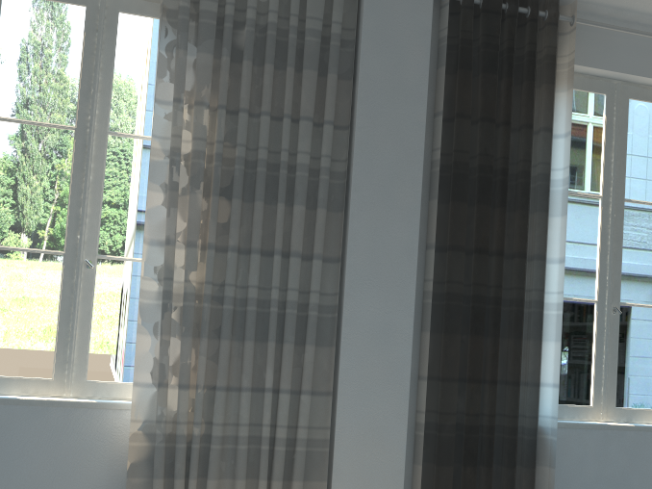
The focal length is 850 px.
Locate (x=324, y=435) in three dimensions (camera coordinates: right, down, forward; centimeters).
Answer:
(-1, 93, 413)

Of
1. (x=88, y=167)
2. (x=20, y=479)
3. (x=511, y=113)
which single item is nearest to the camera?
(x=20, y=479)

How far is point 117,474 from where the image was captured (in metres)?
3.97

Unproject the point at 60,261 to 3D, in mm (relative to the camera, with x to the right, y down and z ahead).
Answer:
(-1263, 82, 4106)

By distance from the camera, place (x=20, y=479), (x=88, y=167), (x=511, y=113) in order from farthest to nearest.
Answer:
(x=511, y=113) > (x=88, y=167) > (x=20, y=479)

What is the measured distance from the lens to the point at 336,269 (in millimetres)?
4271

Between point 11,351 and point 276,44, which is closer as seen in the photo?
point 11,351

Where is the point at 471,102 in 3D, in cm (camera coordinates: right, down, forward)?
(76, -74, 448)

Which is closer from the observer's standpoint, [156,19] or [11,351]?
[11,351]

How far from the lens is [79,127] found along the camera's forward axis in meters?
4.19

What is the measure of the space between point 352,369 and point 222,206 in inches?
40.1

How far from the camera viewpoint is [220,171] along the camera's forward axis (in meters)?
4.14

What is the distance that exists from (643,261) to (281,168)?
2.24 metres

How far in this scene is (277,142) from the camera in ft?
14.1

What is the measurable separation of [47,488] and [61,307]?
835mm

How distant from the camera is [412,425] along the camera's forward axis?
4.36m

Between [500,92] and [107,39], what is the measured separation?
2.04 meters

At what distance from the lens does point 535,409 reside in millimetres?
4397

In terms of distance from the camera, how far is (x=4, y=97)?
162 inches

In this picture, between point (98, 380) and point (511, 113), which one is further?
point (511, 113)

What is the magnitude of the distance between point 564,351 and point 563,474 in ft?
2.21

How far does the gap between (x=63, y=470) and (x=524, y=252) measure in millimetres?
2521

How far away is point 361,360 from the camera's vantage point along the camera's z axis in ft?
13.8
